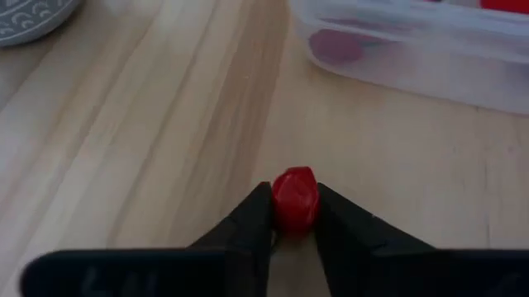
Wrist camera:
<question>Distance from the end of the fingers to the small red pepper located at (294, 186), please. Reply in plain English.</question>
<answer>Distance from the claw tips to the small red pepper located at (294, 186) is estimated at 0.017 m.</answer>
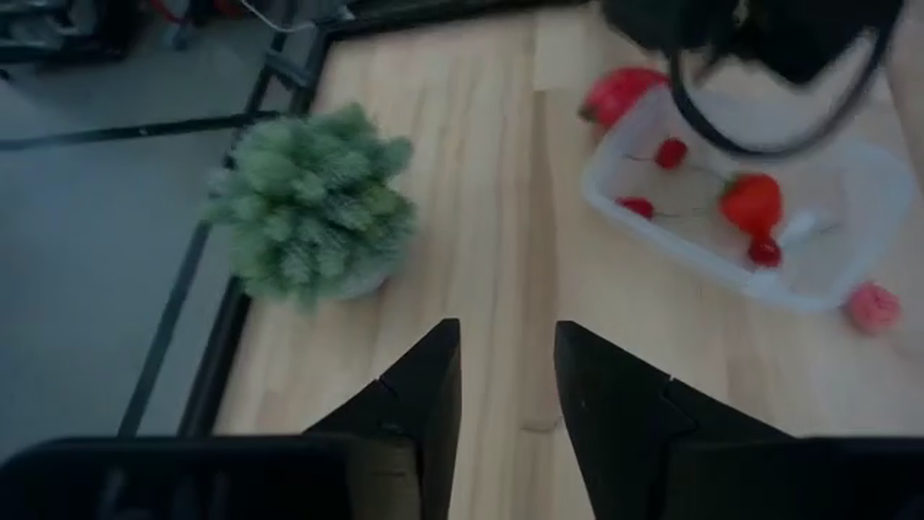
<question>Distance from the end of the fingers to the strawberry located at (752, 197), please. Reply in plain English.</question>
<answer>Distance from the claw tips to the strawberry located at (752, 197) is estimated at 0.289 m.</answer>
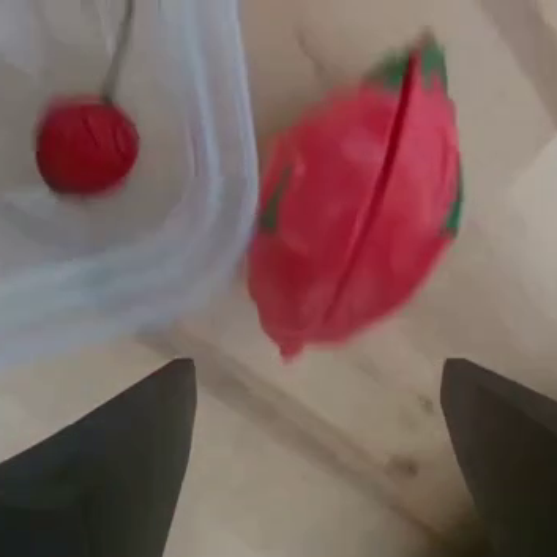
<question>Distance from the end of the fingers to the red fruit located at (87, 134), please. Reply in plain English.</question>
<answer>Distance from the claw tips to the red fruit located at (87, 134) is estimated at 0.078 m.</answer>
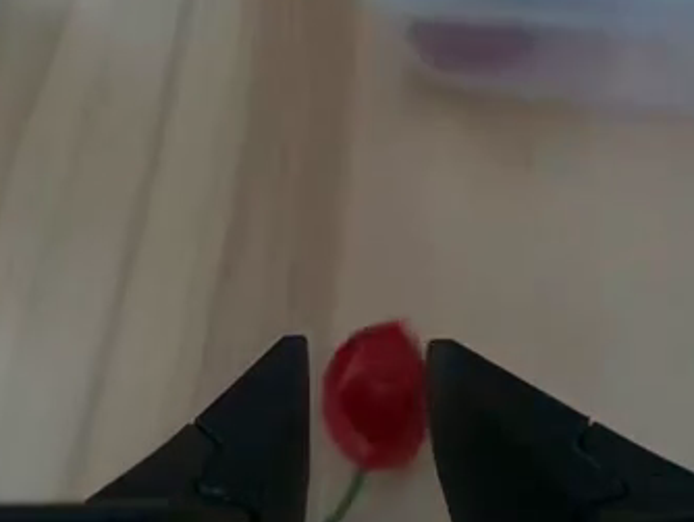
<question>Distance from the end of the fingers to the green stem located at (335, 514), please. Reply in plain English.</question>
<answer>Distance from the claw tips to the green stem located at (335, 514) is estimated at 0.037 m.</answer>
